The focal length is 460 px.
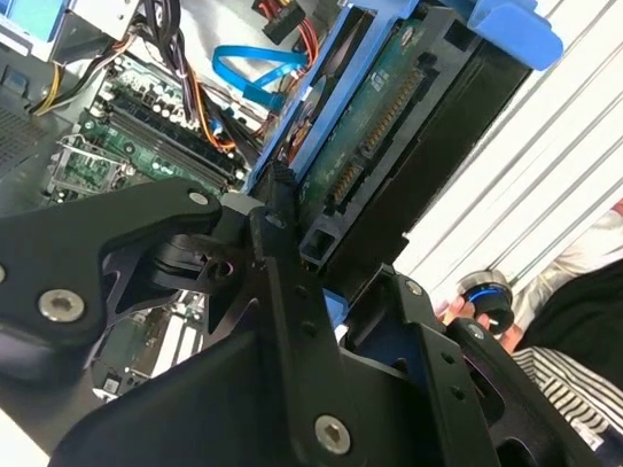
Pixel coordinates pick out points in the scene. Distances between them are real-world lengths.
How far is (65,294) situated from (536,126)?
51.0 centimetres

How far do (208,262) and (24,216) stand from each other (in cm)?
4.2

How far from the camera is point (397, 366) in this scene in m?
0.10

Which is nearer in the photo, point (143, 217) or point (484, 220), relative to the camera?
point (143, 217)

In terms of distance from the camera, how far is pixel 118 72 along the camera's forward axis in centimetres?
41.6

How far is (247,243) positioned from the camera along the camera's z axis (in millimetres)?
112

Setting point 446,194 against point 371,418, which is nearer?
point 371,418

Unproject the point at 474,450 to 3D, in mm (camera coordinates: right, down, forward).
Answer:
(26, 35, 74)

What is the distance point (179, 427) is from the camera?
6.1 cm

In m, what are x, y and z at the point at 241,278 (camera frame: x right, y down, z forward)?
(-0.017, 0.011, 0.108)

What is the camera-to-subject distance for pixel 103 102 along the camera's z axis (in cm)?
41.3

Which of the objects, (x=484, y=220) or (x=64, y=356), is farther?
(x=484, y=220)

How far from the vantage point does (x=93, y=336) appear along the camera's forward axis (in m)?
0.06

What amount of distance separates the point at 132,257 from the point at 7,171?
31.8cm

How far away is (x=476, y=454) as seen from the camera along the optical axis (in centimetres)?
7.3

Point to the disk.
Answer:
[383, 134]

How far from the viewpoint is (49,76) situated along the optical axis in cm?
42.1
